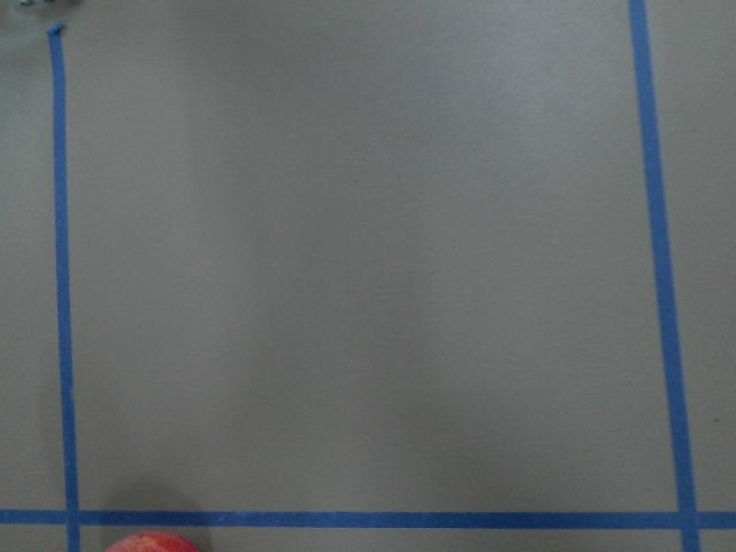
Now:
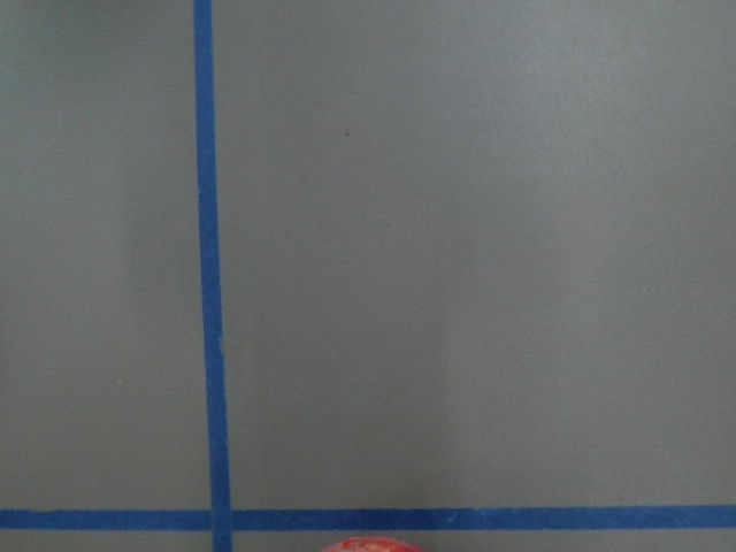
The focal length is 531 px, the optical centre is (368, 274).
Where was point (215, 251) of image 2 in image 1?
[69, 328]
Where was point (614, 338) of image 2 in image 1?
[331, 395]
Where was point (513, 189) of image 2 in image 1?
[268, 287]
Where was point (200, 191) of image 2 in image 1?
[59, 284]
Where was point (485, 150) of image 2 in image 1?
[251, 258]
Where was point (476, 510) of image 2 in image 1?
[238, 513]
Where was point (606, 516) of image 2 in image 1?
[322, 519]
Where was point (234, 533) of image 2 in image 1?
[81, 526]
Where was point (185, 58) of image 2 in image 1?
[49, 185]
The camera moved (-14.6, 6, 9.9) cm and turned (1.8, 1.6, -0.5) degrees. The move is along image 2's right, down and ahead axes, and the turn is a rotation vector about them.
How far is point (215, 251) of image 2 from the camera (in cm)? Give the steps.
Same point in image 1: (69, 328)
Lens distortion: small
Corrected for the turn = (69, 328) rotated by (-1.8, -1.6, 0.5) degrees = (47, 343)
Parallax in x = 47 − 215 = -168 px
Pixels from centre = 47 − 368 = -321 px
Depth = (focal length × move right − pixels from centre × move ahead) ÷ parallax = (531 × (-14.6) − (-321) × 9.9) ÷ (-168) = (-7752.6 − (-3177.9)) ÷ (-168) = -4574.7 ÷ (-168) = 27.2 cm
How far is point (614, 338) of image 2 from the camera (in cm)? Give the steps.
Same point in image 1: (331, 395)
Lens distortion: small
Corrected for the turn = (331, 395) rotated by (-1.8, -1.6, 0.5) degrees = (315, 413)
Parallax in x = 315 − 614 = -299 px
Pixels from centre = 315 − 368 = -53 px
Depth = (focal length × move right − pixels from centre × move ahead) ÷ parallax = (531 × (-14.6) − (-53) × 9.9) ÷ (-299) = (-7752.6 − (-524.7)) ÷ (-299) = -7227.9 ÷ (-299) = 24.2 cm
